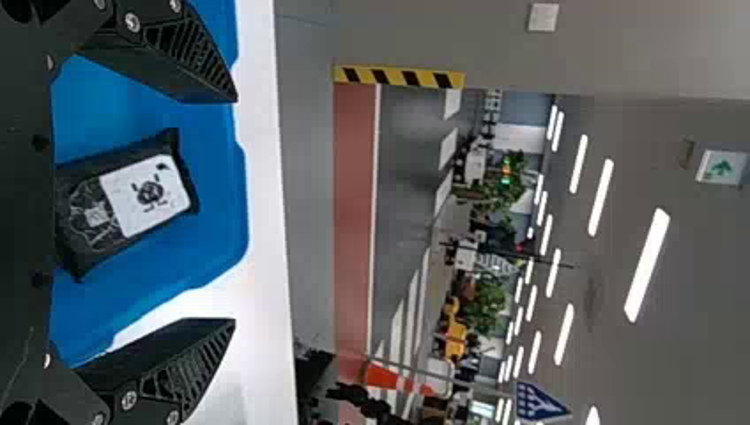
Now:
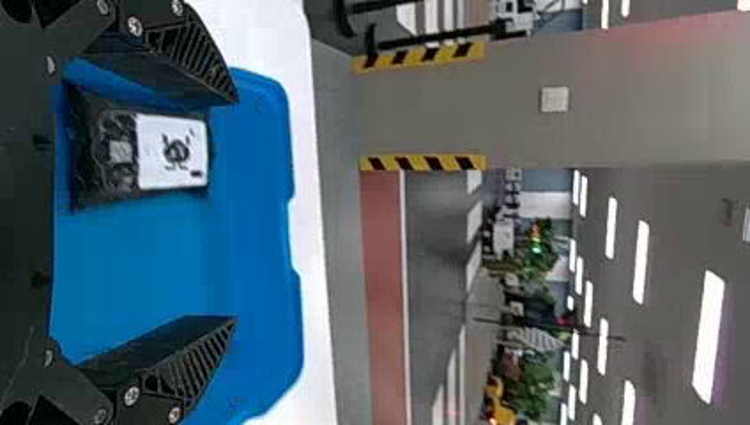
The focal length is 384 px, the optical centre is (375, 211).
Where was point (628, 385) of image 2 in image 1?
[570, 307]
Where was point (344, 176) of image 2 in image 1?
[315, 85]
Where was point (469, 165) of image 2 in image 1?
[447, 84]
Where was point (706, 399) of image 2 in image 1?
[632, 319]
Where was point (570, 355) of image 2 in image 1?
[523, 279]
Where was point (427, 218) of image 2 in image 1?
[401, 142]
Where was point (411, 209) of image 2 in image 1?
[385, 129]
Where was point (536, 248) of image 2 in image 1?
[505, 180]
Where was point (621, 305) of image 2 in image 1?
[576, 237]
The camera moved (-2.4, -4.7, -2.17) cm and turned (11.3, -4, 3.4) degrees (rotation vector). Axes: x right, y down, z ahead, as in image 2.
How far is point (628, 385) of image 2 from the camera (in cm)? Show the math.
Same point in image 1: (570, 307)
Lens distortion: small
Corrected for the turn = (570, 307) rotated by (-11.3, 4, -3.4) degrees = (629, 384)
Disparity in x = 629 − 628 = 1 px, too small to triangulate
Depth ≈ 641.0 cm
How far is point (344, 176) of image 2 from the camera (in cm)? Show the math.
Same point in image 1: (315, 85)
Lens distortion: small
Corrected for the turn = (315, 85) rotated by (-11.3, 4, -3.4) degrees = (339, 168)
Disparity in y = 168 − 176 = -8 px, too small to triangulate
Depth ≈ 236.4 cm
